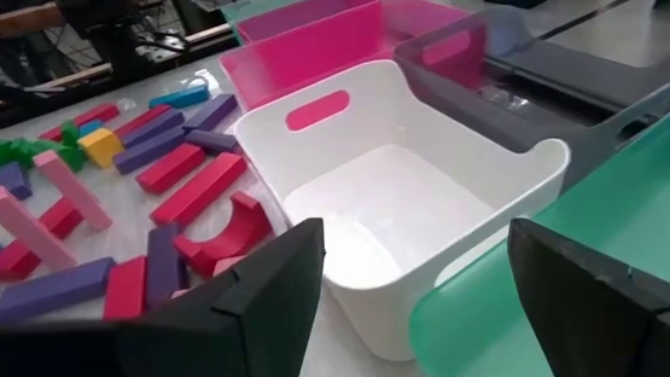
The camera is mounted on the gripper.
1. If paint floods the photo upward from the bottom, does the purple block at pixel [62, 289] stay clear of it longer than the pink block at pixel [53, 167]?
no
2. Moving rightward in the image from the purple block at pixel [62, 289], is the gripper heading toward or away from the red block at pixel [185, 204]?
toward
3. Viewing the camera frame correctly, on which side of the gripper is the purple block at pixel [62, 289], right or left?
left
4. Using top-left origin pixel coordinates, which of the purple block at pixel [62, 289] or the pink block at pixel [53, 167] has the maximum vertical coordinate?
the purple block
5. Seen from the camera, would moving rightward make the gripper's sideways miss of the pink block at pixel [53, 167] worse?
yes
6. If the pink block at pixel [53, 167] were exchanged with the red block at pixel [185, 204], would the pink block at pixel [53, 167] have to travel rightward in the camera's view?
yes
